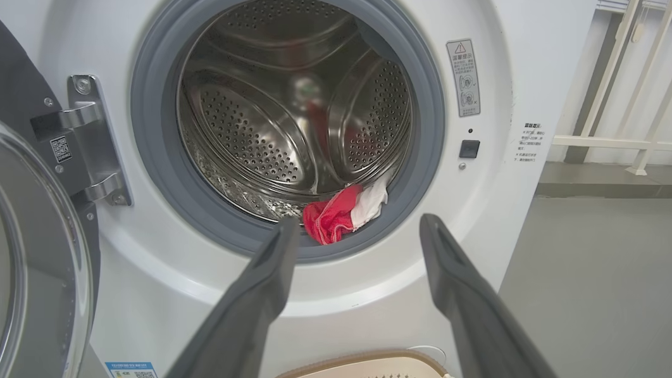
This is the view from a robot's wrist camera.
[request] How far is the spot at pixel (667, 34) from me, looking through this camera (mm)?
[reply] Close to 1034 mm.
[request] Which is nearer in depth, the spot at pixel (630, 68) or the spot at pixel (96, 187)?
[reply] Closer: the spot at pixel (96, 187)
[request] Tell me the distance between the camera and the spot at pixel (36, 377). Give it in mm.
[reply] The spot at pixel (36, 377) sits about 238 mm away.
